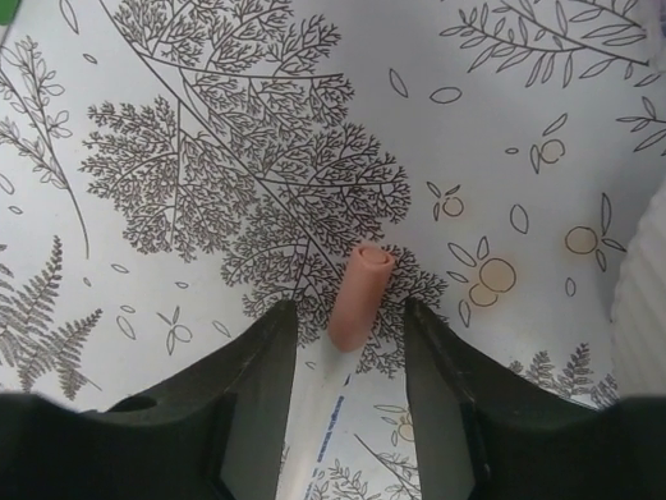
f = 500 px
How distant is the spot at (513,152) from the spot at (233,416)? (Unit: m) roughly 0.093 m
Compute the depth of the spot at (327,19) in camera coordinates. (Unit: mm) roughly 121 mm
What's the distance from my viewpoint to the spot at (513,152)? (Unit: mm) roughly 125 mm
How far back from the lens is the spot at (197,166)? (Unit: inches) roughly 5.7 in
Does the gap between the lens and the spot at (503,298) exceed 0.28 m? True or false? false
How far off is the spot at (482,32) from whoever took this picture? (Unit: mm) roughly 115 mm
